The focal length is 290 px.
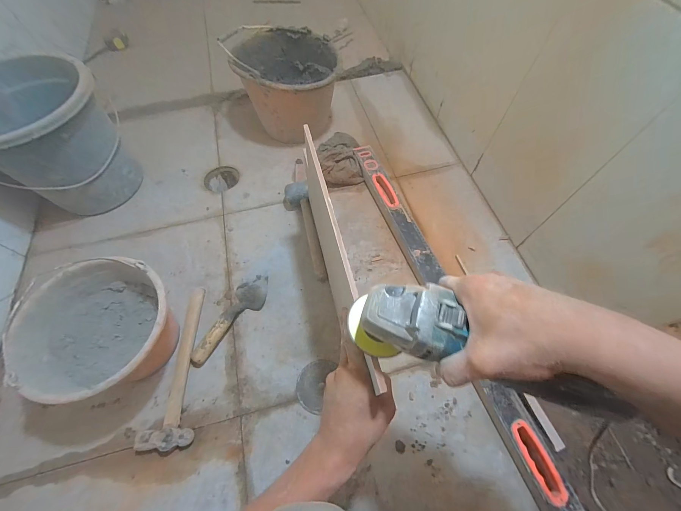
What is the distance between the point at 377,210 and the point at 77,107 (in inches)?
27.66

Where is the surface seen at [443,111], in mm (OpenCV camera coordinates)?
(325, -458, 920)

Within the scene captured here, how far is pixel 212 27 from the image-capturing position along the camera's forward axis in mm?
1290

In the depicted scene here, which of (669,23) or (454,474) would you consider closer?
(669,23)

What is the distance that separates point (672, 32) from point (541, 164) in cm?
26.0

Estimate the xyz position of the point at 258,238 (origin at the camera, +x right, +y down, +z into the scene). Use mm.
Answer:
(-218, -46, 766)

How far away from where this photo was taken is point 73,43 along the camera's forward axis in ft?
3.78

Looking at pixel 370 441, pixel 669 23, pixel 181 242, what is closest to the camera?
pixel 370 441

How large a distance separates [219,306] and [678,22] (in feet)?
2.88

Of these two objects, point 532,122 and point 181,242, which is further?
point 181,242

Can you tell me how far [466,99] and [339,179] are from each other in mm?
406

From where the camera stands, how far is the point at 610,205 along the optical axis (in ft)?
1.60

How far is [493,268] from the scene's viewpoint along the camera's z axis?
69.6 cm

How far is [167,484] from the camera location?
517 mm

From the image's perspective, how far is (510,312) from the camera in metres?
0.23

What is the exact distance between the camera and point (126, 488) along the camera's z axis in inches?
20.20

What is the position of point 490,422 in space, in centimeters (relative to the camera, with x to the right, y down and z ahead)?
(28.5, 31.7, 55.2)

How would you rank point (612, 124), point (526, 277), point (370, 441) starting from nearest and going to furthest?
1. point (370, 441)
2. point (612, 124)
3. point (526, 277)

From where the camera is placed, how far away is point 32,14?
37.99 inches

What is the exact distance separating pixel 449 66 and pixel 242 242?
76.4 cm

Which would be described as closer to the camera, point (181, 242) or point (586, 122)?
point (586, 122)

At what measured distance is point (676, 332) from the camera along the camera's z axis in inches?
24.97

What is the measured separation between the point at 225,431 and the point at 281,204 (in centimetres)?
55.3
